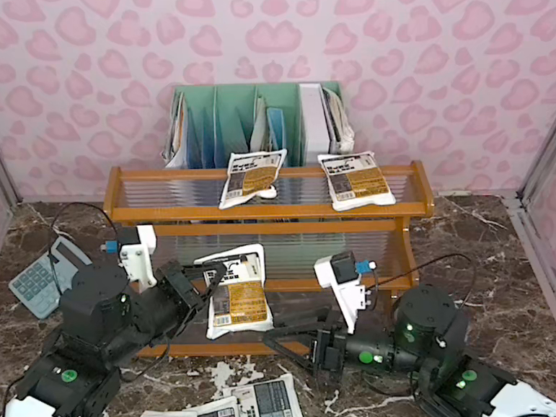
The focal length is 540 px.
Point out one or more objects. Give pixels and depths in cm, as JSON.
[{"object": "green file organizer with folders", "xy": [215, 122], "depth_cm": 108.6}]
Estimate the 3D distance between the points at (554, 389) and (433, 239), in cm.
36.8
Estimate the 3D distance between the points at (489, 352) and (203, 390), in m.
0.524
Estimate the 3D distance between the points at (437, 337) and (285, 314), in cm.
21.1
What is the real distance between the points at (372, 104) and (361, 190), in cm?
36.3
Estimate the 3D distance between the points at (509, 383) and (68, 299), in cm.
46.9
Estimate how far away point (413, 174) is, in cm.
85.6
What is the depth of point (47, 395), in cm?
53.2
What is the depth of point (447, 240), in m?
1.156
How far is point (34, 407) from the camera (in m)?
0.522
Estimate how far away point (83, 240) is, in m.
1.169
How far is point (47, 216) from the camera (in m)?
1.215
